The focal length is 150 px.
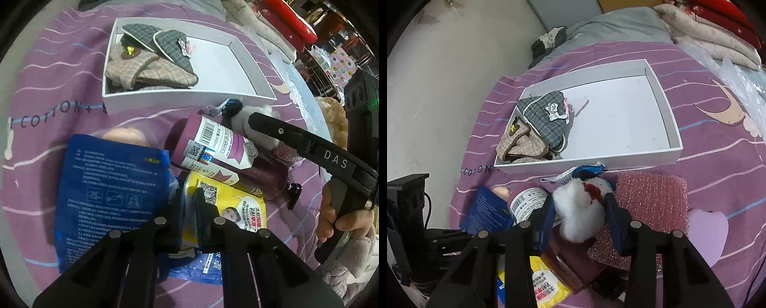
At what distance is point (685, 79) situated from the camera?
177 millimetres

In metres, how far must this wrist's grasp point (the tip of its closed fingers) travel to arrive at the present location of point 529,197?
0.057

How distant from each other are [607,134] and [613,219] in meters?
0.136

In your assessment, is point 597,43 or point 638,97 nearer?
point 638,97

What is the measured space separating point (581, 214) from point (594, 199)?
0.016 metres

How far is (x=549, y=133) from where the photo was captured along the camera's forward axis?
0.197 meters

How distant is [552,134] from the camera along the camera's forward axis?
7.78 inches

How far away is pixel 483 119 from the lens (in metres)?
0.317

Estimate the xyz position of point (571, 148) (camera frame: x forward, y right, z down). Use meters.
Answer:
(0.212, -0.013, -0.015)

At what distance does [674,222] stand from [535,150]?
177mm

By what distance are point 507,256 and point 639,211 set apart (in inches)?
3.97

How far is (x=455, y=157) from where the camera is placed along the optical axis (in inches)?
13.94

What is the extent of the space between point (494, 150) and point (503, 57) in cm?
55.8

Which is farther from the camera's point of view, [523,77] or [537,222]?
[523,77]

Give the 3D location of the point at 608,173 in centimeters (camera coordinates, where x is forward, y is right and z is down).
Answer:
(17.0, 3.3, 1.7)

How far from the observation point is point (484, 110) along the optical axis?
330mm

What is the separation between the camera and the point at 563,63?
0.311 meters

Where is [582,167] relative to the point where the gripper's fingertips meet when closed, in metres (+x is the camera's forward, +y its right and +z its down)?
(0.030, 0.002, -0.028)

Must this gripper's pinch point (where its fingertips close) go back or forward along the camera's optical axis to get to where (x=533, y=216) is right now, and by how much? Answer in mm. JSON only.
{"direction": "back", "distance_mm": 41}

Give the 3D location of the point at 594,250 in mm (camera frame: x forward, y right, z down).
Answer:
(98, 12, 71)

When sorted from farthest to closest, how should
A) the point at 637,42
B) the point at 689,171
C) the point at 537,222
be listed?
the point at 637,42 → the point at 689,171 → the point at 537,222

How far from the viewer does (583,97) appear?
0.255 metres

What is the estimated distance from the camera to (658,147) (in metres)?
0.163

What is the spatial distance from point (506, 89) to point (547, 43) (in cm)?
49.1

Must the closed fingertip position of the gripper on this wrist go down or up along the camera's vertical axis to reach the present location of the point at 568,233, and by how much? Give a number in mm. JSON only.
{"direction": "down", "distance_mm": 21}

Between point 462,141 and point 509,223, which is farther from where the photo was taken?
point 462,141

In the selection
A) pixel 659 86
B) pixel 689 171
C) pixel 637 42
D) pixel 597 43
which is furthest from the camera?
pixel 597 43
